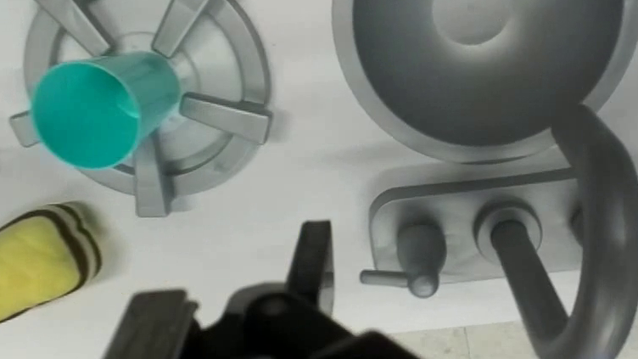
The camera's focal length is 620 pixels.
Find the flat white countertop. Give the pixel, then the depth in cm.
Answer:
[308, 42], 34.7 cm
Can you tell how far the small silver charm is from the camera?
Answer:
can't see any small silver charm
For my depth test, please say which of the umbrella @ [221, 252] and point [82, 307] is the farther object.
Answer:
no umbrella in view
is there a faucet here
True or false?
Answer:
true
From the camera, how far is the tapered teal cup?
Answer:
31.4 cm
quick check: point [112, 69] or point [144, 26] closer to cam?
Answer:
point [112, 69]
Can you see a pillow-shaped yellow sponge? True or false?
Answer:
true
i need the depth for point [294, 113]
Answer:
36.1 cm
